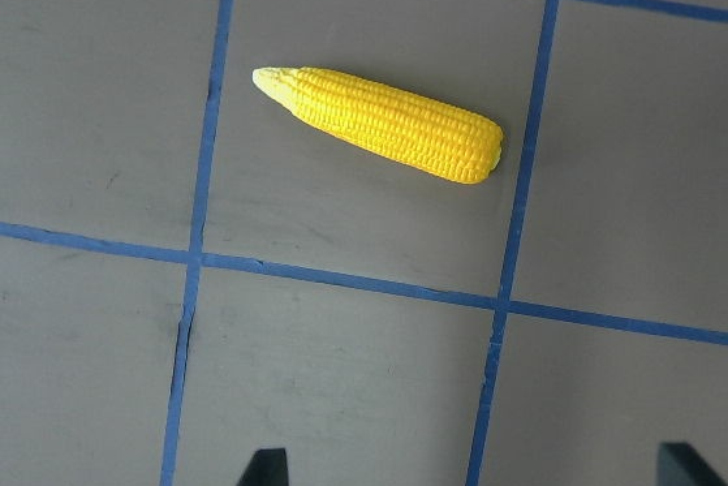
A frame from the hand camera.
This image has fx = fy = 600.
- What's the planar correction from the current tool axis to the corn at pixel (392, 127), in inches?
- Shift 1.2 inches left and 4.3 inches up.
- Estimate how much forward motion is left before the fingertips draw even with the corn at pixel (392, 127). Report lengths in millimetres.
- Still 262 millimetres.
